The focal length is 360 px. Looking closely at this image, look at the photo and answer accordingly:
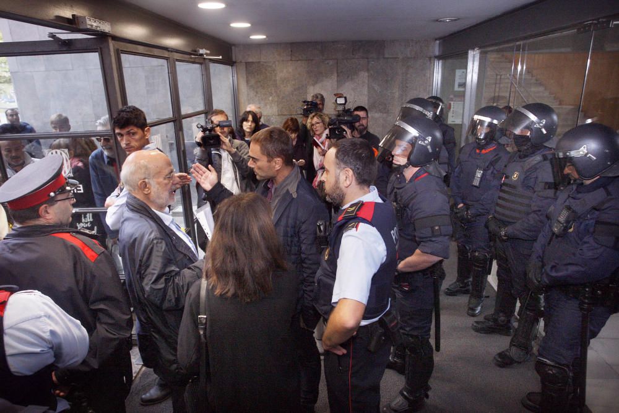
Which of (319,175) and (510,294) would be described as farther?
(319,175)

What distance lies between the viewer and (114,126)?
9.29 ft

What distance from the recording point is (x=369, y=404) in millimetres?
1887

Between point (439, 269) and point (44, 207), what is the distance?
2.40m

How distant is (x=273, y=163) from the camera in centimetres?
241

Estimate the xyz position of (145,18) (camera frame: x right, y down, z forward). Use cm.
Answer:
(-163, -187, 362)

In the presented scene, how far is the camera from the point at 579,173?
2.27m

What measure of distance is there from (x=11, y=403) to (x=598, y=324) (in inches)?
117

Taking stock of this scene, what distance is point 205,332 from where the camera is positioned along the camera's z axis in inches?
57.5

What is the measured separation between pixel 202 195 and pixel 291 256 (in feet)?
3.32

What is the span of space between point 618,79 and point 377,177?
7.19ft

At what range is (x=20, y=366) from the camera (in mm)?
1119

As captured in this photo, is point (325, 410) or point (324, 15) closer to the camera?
point (325, 410)

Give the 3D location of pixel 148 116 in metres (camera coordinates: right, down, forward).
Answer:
(-1.99, -1.11, 4.48)

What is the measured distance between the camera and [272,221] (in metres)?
1.56

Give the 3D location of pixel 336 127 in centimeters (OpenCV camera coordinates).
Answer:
(28, -82, 375)

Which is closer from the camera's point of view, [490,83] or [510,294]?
[510,294]

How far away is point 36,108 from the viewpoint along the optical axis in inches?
134

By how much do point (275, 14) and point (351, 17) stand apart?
3.07ft

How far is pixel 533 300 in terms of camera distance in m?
2.76

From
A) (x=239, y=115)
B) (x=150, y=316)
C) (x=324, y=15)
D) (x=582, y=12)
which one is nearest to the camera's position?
(x=150, y=316)

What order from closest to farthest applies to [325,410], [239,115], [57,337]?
[57,337]
[325,410]
[239,115]

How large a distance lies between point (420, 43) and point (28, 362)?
25.6ft
